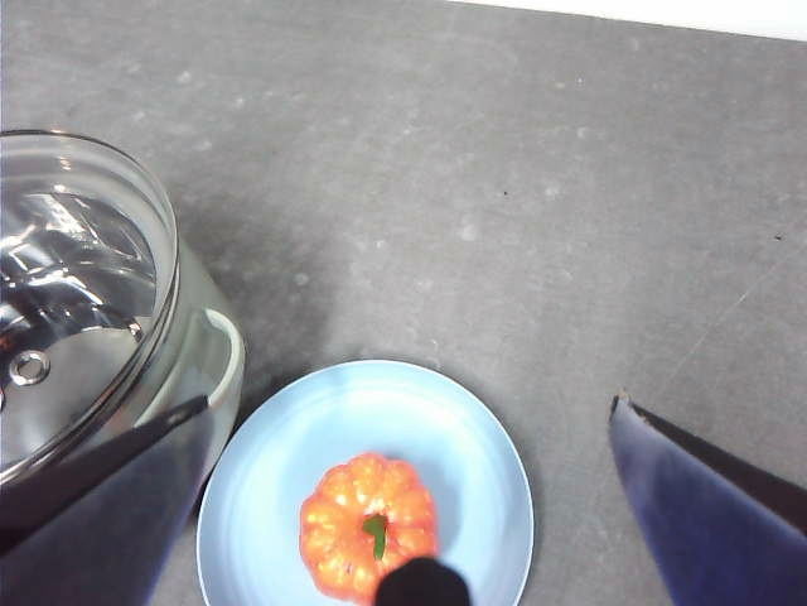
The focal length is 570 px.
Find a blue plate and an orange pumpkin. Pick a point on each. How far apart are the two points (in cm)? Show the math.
Blue plate: at (394, 409), depth ≈ 39.6 cm
Orange pumpkin: at (368, 518), depth ≈ 30.6 cm
Gap in the image plane ≈ 4.2 cm
Depth gap = 39.6 − 30.6 = 9.0 cm
Total distance = √(gap in the image plane² + depth gap²) = √(4.2² + 9.0²) = 9.9 cm
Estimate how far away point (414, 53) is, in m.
0.62
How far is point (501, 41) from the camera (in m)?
0.63
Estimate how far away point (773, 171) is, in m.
0.51
